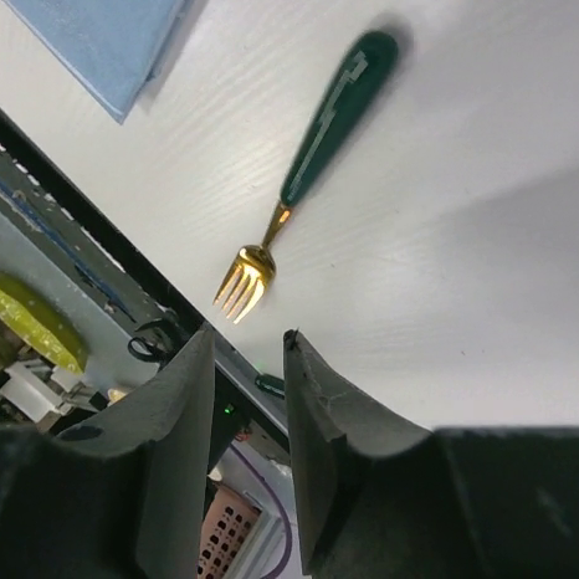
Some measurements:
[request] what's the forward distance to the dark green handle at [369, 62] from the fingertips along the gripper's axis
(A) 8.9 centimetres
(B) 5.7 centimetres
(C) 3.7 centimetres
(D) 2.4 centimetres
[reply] (B) 5.7 centimetres
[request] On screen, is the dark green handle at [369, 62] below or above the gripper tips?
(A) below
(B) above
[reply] (B) above
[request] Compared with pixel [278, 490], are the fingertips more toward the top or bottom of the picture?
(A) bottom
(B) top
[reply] (B) top
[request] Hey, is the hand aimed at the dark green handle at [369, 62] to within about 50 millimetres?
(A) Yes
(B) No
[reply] (B) No
